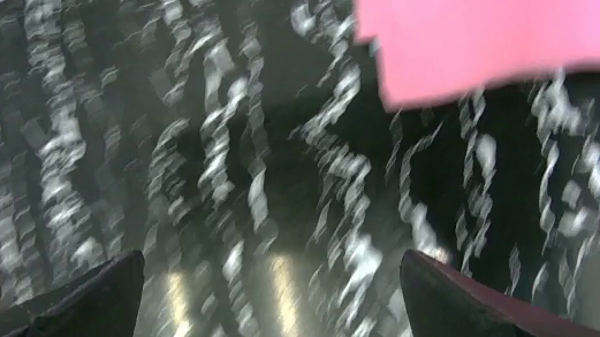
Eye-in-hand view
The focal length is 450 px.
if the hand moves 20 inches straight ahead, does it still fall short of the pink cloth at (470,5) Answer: No.
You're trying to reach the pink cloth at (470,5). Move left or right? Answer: Right.
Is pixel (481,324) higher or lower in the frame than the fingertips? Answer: Lower.
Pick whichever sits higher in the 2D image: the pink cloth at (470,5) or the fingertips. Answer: The pink cloth at (470,5).
